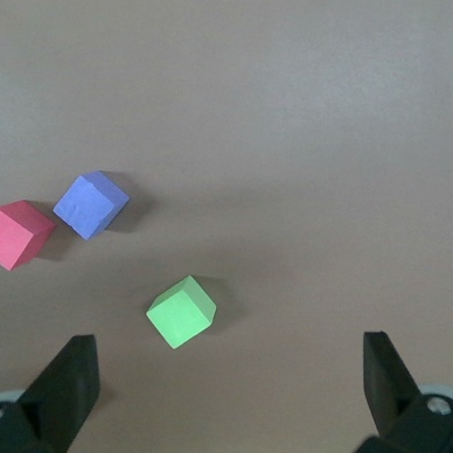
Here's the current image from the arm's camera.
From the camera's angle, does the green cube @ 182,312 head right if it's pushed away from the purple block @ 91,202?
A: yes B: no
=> A
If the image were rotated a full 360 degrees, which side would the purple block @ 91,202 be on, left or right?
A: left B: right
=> A
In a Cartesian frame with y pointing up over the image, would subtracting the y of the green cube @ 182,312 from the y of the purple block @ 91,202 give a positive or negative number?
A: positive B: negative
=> A
